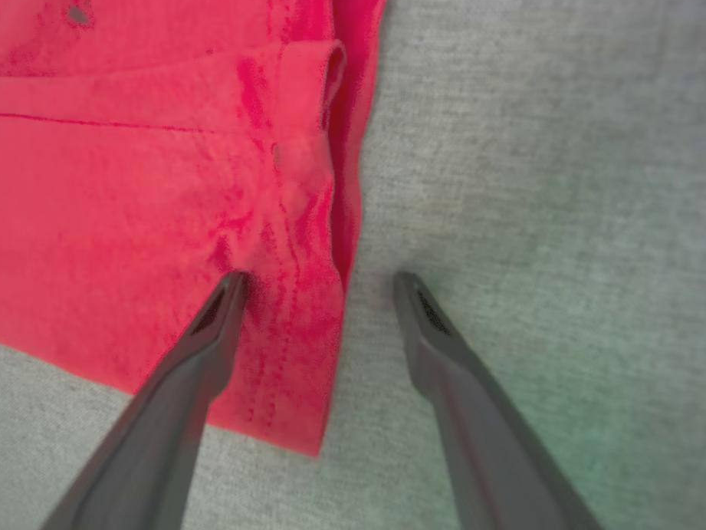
Pixel 442,332 or pixel 27,146: which one is farther away from the camera? Answer in JSON.
Answer: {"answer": "pixel 27,146"}
Find the distance between pixel 369,50 and the camera. In inches, please. Answer in JSON.
Answer: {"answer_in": 3.3}
What distance is pixel 231,117 from the camera at? In inches, please. Answer in JSON.
Answer: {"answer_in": 3.6}
How far is pixel 207,192 to pixel 442,332? In inches, please. Answer in JSON.
Answer: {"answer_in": 2.7}
Tell me the distance from the camera to pixel 207,192. In inches, please. Answer in JSON.
Answer: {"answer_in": 3.8}
If I'm looking through this camera, how far away is pixel 674,328? In inches, please. Answer in JSON.
Answer: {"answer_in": 3.3}
Taking depth into account, what's the distance between pixel 231,117 and pixel 369,50? In inches, please. Answer in JSON.
Answer: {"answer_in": 1.4}
